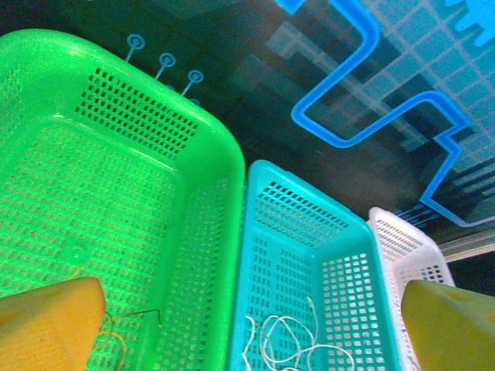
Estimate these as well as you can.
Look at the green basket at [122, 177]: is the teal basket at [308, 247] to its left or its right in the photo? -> right
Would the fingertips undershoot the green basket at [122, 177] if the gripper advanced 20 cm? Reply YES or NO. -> YES
